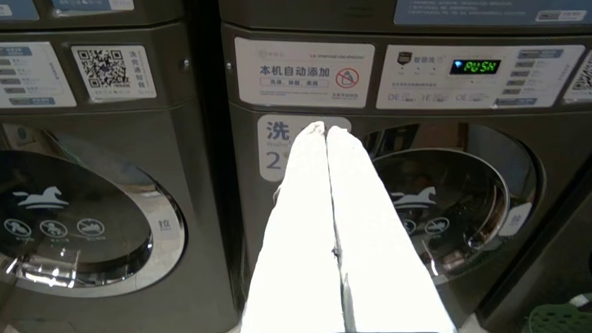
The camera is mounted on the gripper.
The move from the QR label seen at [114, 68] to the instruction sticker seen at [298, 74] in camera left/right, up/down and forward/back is 0.266 metres right, 0.007 metres down and 0.009 metres forward.
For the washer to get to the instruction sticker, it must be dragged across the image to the right.
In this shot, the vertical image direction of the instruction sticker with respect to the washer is up.
